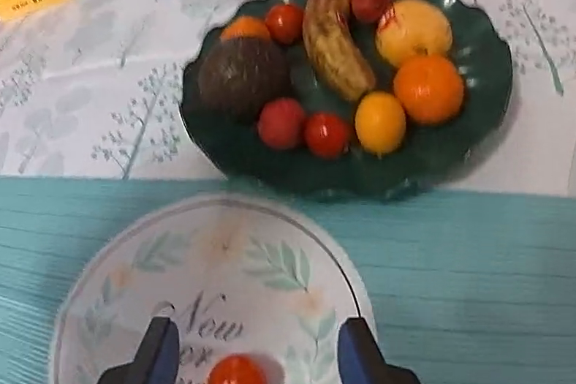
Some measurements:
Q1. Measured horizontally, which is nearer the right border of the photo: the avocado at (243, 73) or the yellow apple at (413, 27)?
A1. The yellow apple

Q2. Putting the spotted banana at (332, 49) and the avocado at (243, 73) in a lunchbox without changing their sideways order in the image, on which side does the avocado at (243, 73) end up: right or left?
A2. Left

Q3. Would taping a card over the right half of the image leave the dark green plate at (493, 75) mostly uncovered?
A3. No

